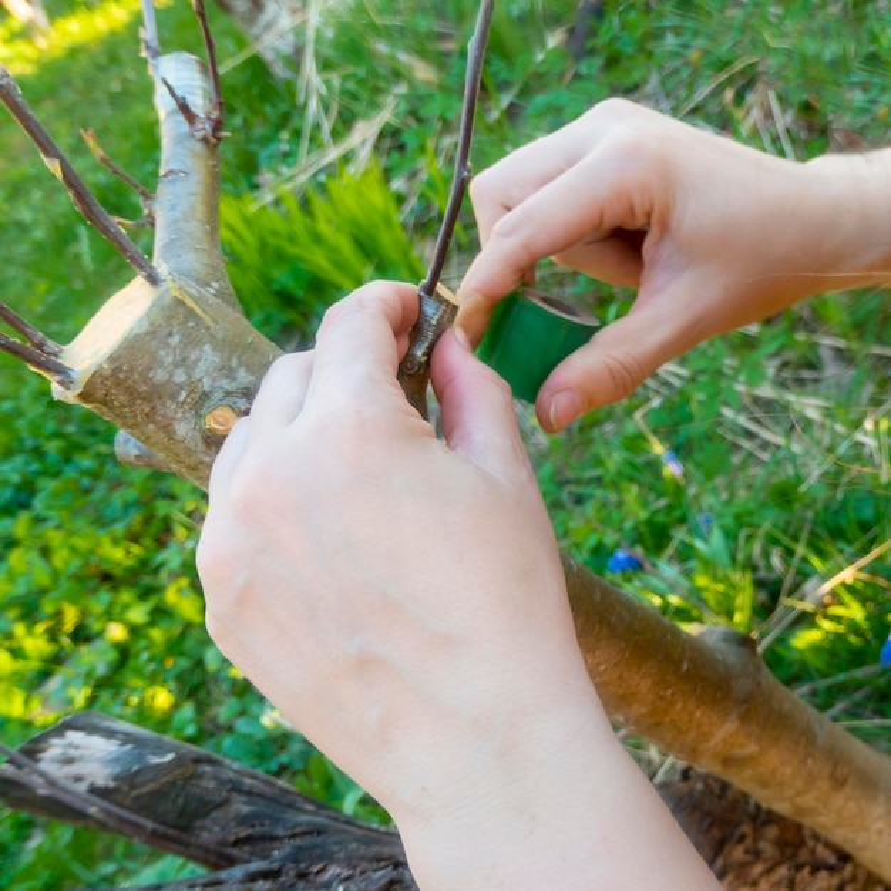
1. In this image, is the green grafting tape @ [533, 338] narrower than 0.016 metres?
no
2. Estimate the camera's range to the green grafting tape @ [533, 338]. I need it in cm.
Its depth is about 43.6 centimetres.
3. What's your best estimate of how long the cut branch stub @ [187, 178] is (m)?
About 0.073 metres, I think.
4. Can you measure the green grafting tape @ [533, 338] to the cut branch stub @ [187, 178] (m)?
Approximately 0.124 metres.
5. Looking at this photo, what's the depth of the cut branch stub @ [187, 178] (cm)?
About 40.6 centimetres from the camera.
